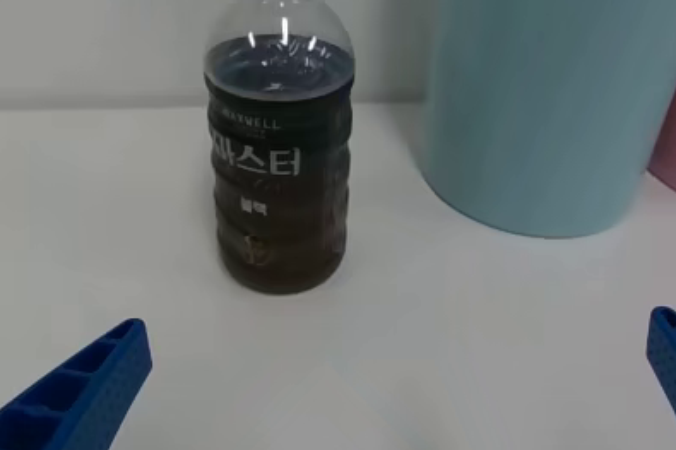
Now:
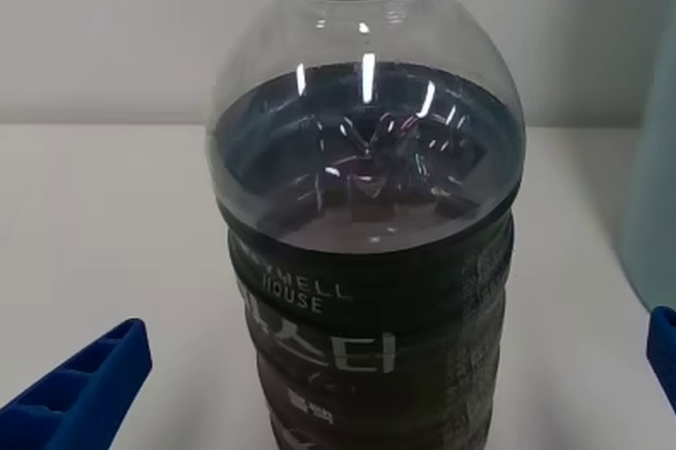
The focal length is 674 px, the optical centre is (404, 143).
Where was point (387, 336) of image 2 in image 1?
[296, 149]
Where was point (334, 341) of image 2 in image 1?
[271, 154]
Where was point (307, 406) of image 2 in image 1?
[251, 206]
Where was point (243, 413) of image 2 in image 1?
[196, 257]
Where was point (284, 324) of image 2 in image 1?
[245, 148]
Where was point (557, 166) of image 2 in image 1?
[381, 124]
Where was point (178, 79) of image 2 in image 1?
[107, 75]
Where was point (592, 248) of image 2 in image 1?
[404, 167]
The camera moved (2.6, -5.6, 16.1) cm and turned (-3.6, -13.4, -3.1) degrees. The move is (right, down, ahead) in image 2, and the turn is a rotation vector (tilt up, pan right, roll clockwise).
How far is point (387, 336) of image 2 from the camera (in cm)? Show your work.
Match in image 1: (296, 149)
Lens distortion: small
Corrected for the turn = (296, 149) rotated by (3.6, 13.4, 3.1) degrees = (456, 105)
Parallax in y = 105 - 336 = -231 px
Pixels from centre = 105 - 143 = -38 px
Depth = (focal length × move down - pixels from centre × move ahead) / parallax = (674 × (-5.6) - (-38) × 16.1) / (-231) = (-3774.4 - (-611.8)) / (-231) = -3162.6 / (-231) = 13.7 cm
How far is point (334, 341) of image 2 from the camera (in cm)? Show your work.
Match in image 1: (271, 154)
Lens distortion: small
Corrected for the turn = (271, 154) rotated by (3.6, 13.4, 3.1) degrees = (431, 109)
Parallax in y = 109 - 341 = -232 px
Pixels from centre = 109 - 143 = -34 px
Depth = (focal length × move down - pixels from centre × move ahead) / parallax = (674 × (-5.6) - (-34) × 16.1) / (-232) = (-3774.4 - (-547.4)) / (-232) = -3227 / (-232) = 13.9 cm
